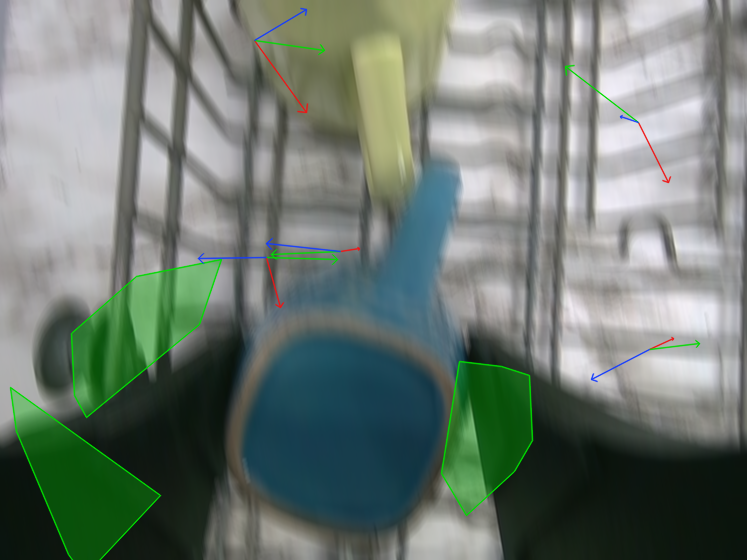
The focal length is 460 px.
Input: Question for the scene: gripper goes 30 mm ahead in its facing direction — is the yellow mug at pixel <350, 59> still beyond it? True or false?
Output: true
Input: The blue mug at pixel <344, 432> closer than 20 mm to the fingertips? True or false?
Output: false
